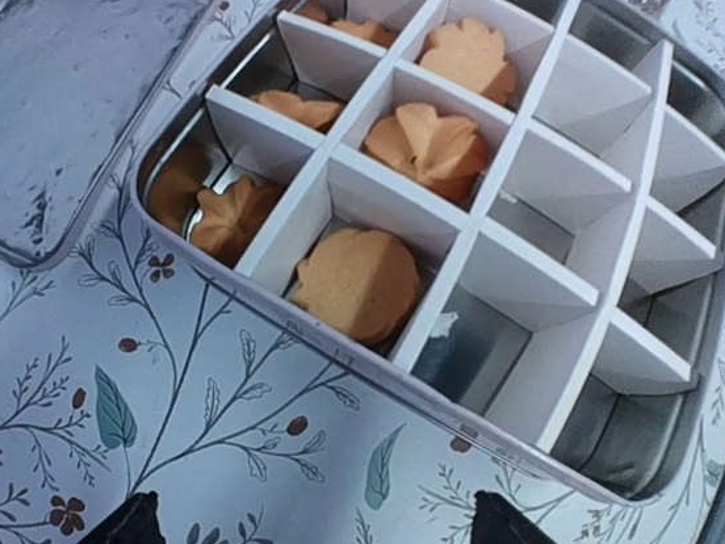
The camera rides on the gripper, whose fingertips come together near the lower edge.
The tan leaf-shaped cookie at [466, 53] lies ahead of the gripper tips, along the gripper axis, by 10 centimetres.
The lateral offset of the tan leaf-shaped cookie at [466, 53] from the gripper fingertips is 5 centimetres right.
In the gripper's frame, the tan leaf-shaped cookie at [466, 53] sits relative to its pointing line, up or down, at 11 centimetres up.
